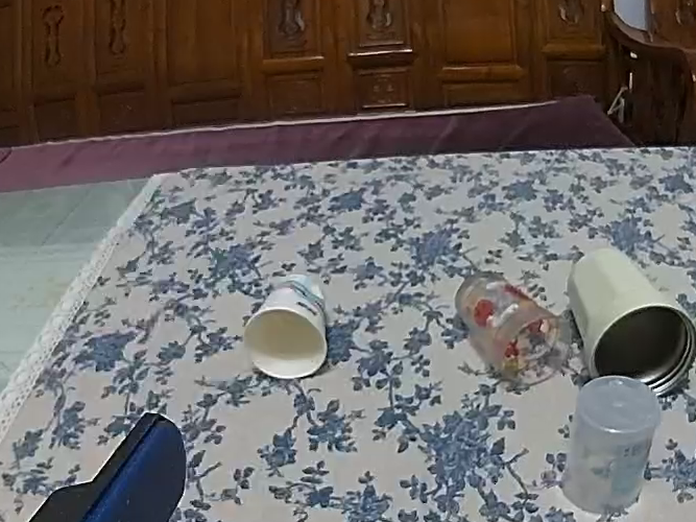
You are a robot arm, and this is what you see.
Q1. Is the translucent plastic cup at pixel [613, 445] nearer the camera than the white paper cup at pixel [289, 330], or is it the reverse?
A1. The closer one is the translucent plastic cup.

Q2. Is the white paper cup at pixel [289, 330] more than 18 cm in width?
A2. Nope.

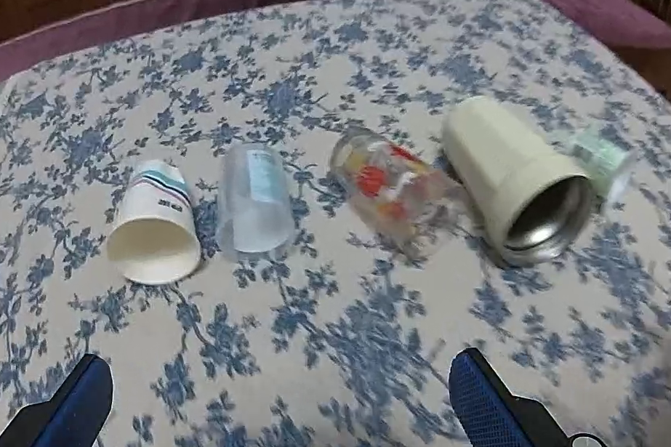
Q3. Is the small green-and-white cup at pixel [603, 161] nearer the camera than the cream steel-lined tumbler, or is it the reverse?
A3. The closer one is the cream steel-lined tumbler.

